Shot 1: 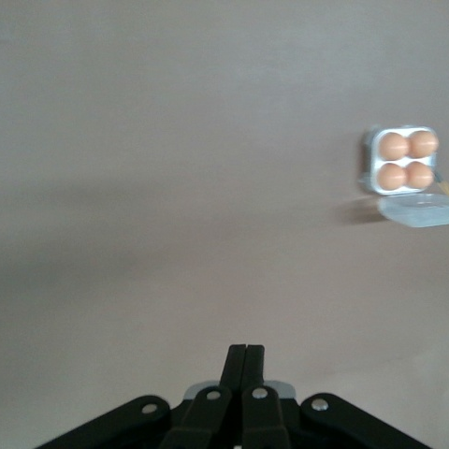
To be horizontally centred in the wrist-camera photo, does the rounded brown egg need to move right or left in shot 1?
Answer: left
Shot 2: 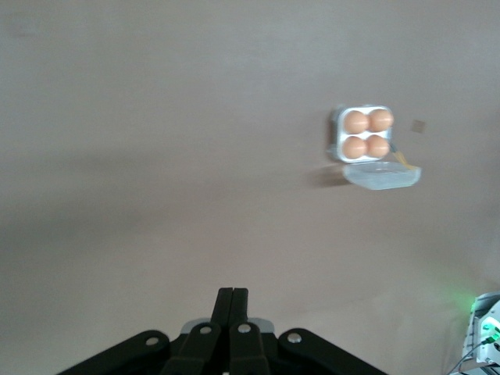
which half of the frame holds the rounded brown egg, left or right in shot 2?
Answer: right
